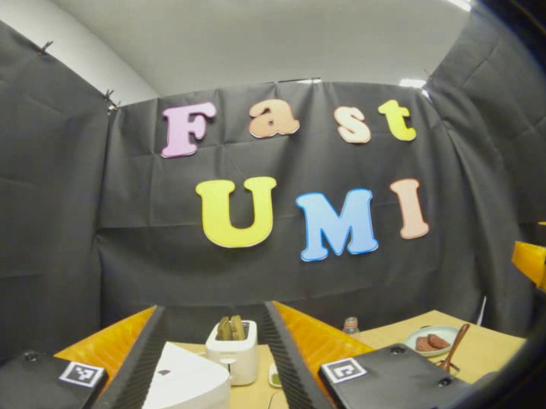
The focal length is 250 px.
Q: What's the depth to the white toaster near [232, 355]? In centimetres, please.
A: Looking through the camera, the white toaster near [232, 355] is about 51.5 cm away.
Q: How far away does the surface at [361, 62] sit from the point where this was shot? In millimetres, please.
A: From the lens, the surface at [361, 62] is about 2431 mm away.
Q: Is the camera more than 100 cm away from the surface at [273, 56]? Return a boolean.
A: True
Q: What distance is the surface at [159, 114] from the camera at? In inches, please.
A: Looking through the camera, the surface at [159, 114] is about 47.5 in away.
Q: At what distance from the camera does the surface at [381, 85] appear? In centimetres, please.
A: From where the picture was taken, the surface at [381, 85] is about 129.7 cm away.
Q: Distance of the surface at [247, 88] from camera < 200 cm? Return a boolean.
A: True
